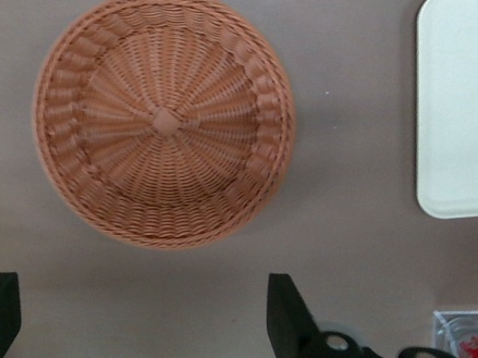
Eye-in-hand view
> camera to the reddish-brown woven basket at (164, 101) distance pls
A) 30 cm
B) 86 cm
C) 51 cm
C)
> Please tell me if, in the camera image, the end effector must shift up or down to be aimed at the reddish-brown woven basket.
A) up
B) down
A)
